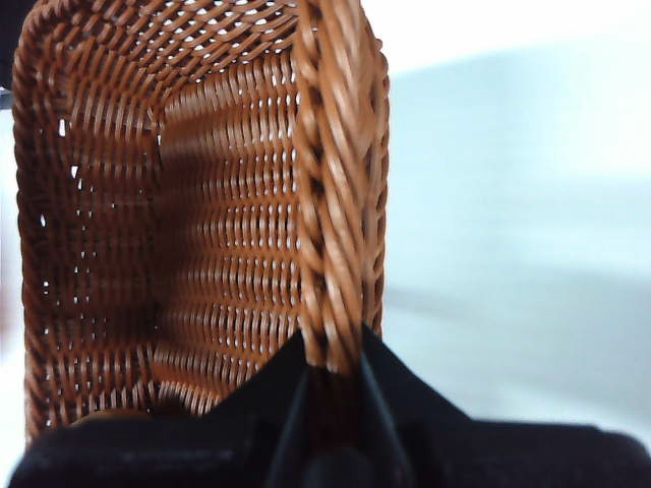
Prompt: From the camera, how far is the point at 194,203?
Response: 23.5 centimetres or so.

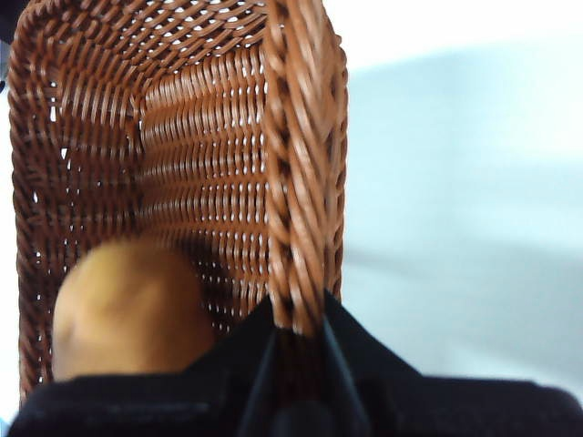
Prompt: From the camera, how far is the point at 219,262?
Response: 20.8 centimetres or so.

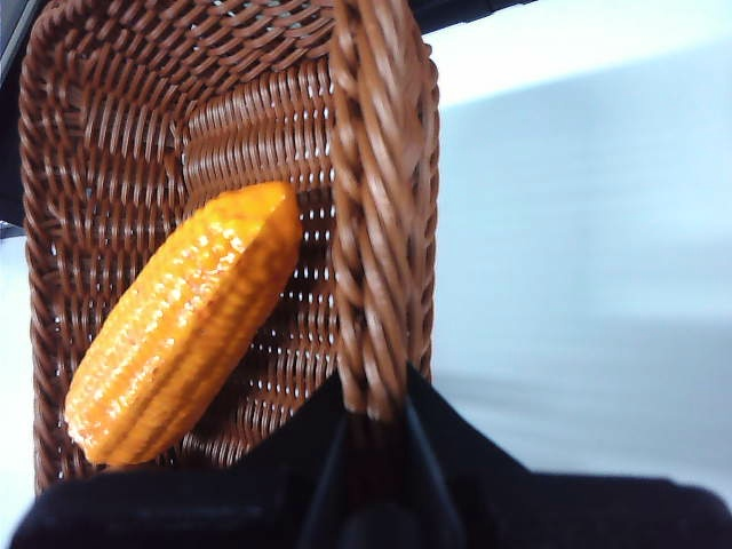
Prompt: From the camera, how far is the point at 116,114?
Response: 23.2 centimetres or so.

